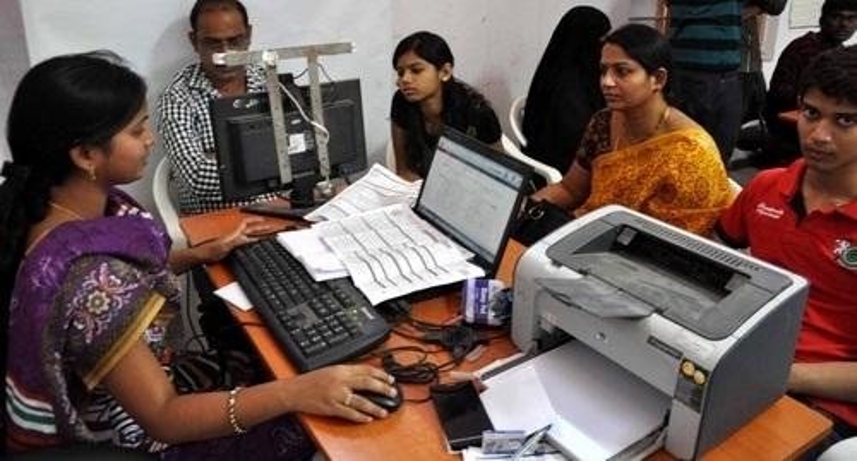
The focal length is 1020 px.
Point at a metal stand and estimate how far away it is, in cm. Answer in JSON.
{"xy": [278, 103], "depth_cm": 233.8}
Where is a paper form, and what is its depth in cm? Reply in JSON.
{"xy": [395, 252], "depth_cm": 199.1}
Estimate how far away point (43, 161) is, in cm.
170.7
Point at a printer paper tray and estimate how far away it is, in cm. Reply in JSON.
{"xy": [576, 401], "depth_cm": 160.2}
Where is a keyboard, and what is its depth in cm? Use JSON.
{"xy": [305, 307], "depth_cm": 184.1}
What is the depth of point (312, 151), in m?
2.447
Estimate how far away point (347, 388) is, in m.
1.616
